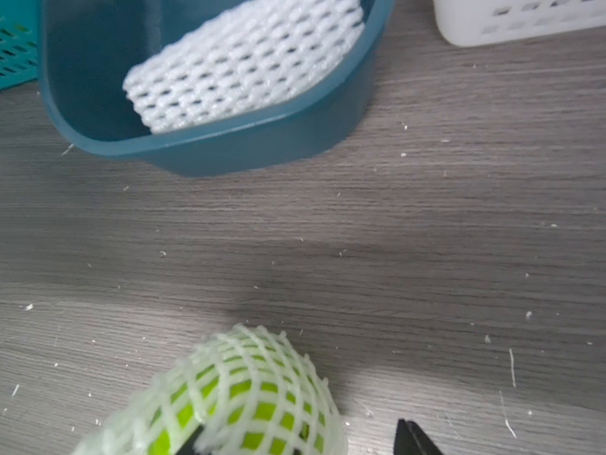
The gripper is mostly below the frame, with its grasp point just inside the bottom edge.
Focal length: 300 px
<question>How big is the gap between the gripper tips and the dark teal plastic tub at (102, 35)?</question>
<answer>21.5 cm</answer>
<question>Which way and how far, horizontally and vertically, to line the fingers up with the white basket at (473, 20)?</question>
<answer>Right 6.8 cm, up 11.8 cm</answer>
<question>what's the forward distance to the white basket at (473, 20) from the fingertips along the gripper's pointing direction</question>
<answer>9.5 cm</answer>
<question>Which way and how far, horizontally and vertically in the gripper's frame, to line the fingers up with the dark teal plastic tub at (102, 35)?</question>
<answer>Left 11.7 cm, up 12.1 cm</answer>
